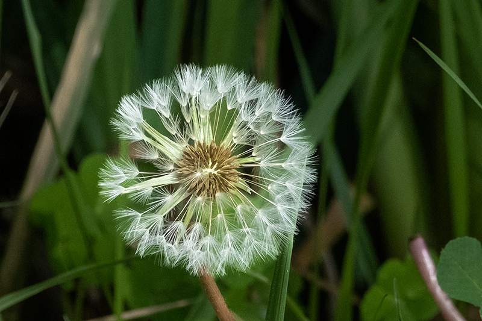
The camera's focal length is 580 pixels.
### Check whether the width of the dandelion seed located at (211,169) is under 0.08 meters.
Yes

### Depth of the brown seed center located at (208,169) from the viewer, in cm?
11.3 centimeters

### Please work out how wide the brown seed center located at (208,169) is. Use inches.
0.5 inches

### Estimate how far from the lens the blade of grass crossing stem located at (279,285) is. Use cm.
9.8 centimeters

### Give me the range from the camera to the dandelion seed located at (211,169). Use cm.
11.3 centimeters

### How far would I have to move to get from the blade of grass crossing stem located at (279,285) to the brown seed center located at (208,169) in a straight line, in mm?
27 millimeters

